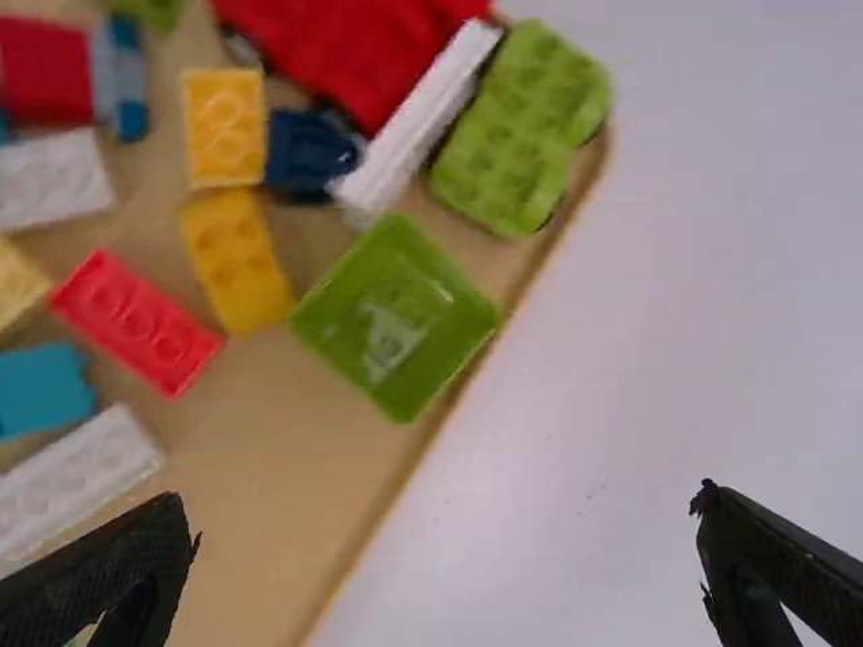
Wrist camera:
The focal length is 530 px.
Q1. Estimate the distance between the fingertips and the red brick. In cm, please. Leave out the unit.
A1. 18.7

